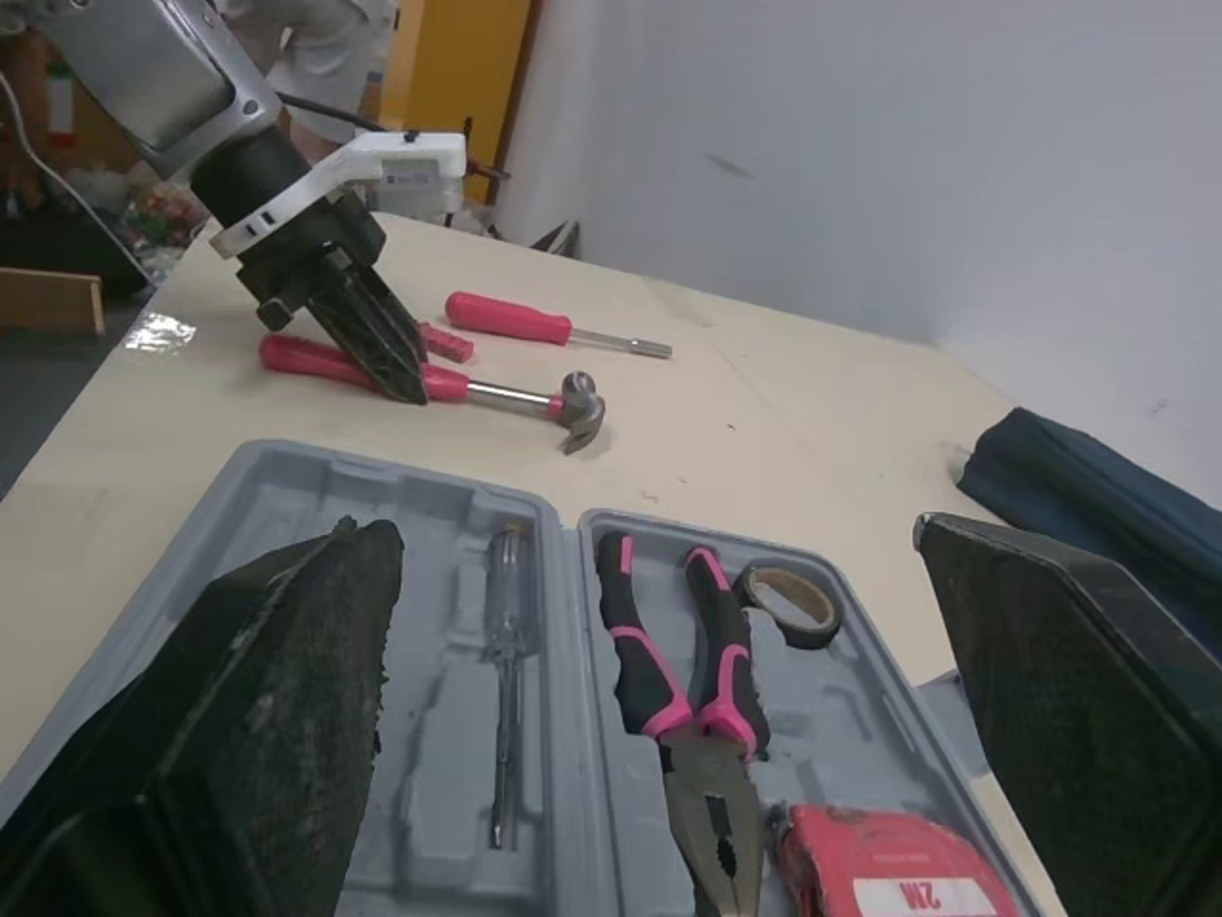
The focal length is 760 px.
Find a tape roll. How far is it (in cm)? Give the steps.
Position in the image: (795, 598)
Edges: (747, 565), (830, 638)
Apparent span = sqrt((830 - 747)^2 + (638 - 565)^2) = 111 px
Real span: about 4.5 cm
Distance from the camera = focal length * real span / apparent span = 760 * 4.5 / 111 = 30.8 cm
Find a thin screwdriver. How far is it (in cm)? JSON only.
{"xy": [503, 650], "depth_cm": 23.6}
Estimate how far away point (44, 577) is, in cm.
22.2
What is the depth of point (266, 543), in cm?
25.4
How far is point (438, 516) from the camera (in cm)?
29.3
